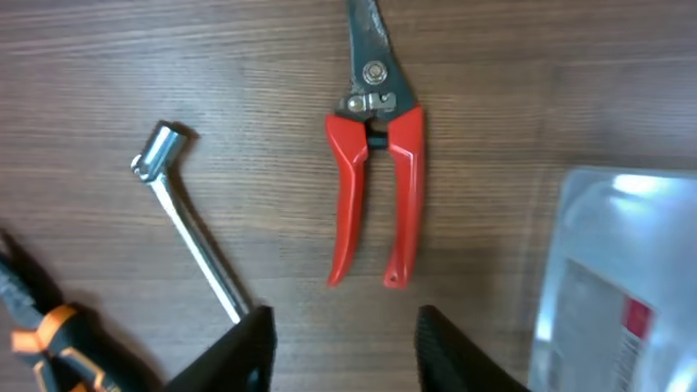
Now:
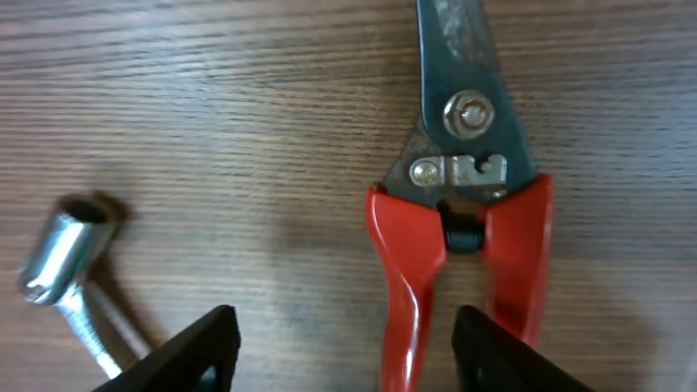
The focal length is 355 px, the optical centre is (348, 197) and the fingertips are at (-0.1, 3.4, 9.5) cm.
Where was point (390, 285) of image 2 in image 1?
[338, 163]
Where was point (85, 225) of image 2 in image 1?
[172, 131]
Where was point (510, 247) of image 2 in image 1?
[400, 142]
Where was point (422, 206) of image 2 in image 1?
[353, 121]
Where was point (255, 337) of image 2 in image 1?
[262, 214]
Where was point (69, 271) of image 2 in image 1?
[161, 160]
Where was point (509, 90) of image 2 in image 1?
[402, 63]
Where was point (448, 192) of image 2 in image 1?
[368, 114]
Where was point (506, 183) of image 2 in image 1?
[397, 107]
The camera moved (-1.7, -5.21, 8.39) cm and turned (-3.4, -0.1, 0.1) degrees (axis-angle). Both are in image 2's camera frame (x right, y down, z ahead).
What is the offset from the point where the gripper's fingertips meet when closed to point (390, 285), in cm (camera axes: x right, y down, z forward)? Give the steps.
In image 1: (338, 163)
Lens distortion: small
Corrected for the turn = (338, 163) rotated by (3.4, 0.1, -0.1) degrees = (338, 142)
Parallax in y = 142 − 285 = -143 px
Pixels from centre = 142 − 197 = -55 px
Depth = (focal length × move down − pixels from centre × move ahead) / parallax = (355 × (-5.21) − (-55) × 8.39) / (-143) = (-1849.55 − (-461.45)) / (-143) = -1388.1 / (-143) = 9.7 cm
Right of the camera = (x − centre x) × depth / focal length = (390 − 348) × 9.7 / 355 = 1.1 cm
Down from the camera = (y − centre y) × depth / focal length = (285 − 197) × 9.7 / 355 = 2.4 cm
Offset = (right, down, depth) − fingertips = (1.1, 2.4, 9.7) − (-0.1, 3.4, 9.5) = (1.2, -1.0, 0.2) cm
Would the fingertips close on that exact spot? maybe
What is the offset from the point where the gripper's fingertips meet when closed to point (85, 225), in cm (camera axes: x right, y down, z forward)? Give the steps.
In image 1: (172, 131)
Lens distortion: small
Corrected for the turn = (172, 131) rotated by (3.4, 0.1, -0.1) degrees = (170, 109)
Parallax in y = 109 − 225 = -116 px
Pixels from centre = 109 − 197 = -88 px
Depth = (focal length × move down − pixels from centre × move ahead) / parallax = (355 × (-5.21) − (-88) × 8.39) / (-116) = (-1849.55 − (-738.32)) / (-116) = -1111.23 / (-116) = 9.6 cm
Right of the camera = (x − centre x) × depth / focal length = (85 − 348) × 9.6 / 355 = -7.1 cm
Down from the camera = (y − centre y) × depth / focal length = (225 − 197) × 9.6 / 355 = 0.8 cm
Offset = (right, down, depth) − fingertips = (-7.1, 0.8, 9.6) − (-0.1, 3.4, 9.5) = (-7.0, -2.6, 0.1) cm
Would the fingertips close on that exact spot? no
